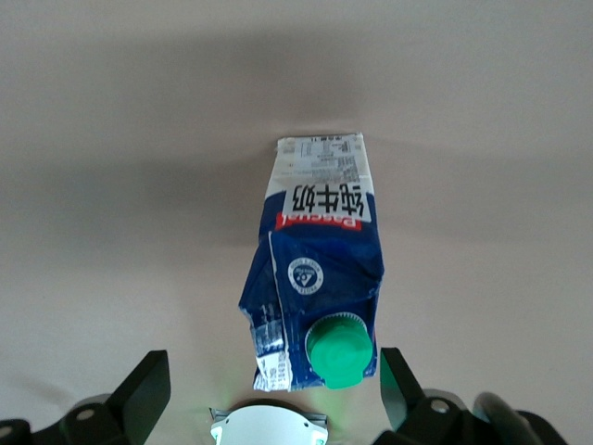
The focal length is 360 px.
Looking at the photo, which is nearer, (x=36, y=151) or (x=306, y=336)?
(x=306, y=336)

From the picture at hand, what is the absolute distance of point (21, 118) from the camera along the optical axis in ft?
1.063

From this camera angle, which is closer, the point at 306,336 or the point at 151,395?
the point at 151,395

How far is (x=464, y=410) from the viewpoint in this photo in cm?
10.7

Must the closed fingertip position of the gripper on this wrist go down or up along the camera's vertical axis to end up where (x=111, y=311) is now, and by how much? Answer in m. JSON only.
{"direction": "down", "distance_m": 0.053}

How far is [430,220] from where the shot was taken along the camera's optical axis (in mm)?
354

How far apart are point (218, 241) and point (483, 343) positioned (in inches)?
13.70

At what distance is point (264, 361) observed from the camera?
0.561 feet

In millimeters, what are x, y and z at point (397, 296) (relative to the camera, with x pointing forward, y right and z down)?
(411, 114, 83)

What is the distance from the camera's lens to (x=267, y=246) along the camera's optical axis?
0.583 feet

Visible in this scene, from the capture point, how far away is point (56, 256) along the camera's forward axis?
412 mm

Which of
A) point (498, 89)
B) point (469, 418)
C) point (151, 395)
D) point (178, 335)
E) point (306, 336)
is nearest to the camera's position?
point (469, 418)

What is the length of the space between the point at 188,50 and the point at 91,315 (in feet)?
1.193

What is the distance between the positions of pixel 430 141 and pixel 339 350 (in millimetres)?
218

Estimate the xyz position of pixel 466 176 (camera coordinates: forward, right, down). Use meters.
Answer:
(0.327, 0.154, -0.043)

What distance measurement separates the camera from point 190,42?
0.281m

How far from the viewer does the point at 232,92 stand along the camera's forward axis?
300 mm

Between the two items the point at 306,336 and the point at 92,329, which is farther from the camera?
the point at 92,329

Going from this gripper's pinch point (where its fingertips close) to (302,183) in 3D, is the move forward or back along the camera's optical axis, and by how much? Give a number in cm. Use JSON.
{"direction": "forward", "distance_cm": 7.2}

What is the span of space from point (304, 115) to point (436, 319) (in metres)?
0.289

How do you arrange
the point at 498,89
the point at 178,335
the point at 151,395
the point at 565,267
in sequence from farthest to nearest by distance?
1. the point at 178,335
2. the point at 565,267
3. the point at 498,89
4. the point at 151,395

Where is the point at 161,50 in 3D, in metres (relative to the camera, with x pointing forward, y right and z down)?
(0.286, -0.110, -0.139)

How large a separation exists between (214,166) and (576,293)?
41.2 cm

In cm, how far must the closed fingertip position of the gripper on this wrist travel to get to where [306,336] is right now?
1.6

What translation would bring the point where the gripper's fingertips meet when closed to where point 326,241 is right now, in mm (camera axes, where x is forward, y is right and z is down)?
(15, 25, -51)

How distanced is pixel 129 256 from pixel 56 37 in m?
0.222

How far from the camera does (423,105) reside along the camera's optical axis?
0.970ft
